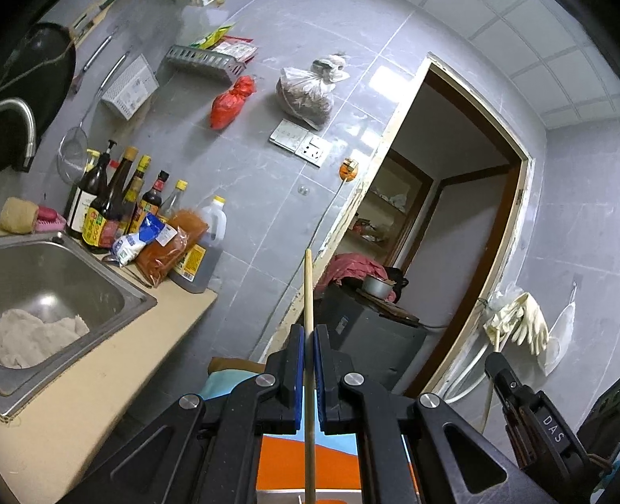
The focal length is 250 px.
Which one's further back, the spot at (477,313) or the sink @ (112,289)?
spot at (477,313)
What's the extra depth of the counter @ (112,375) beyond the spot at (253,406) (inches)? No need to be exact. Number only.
5
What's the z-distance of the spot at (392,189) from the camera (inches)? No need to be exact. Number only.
83
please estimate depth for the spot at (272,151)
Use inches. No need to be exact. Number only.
26
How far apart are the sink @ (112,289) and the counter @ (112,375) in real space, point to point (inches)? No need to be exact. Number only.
10
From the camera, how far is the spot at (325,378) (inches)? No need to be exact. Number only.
3
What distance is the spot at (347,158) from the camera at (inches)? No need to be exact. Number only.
27
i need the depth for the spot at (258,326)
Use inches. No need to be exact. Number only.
28
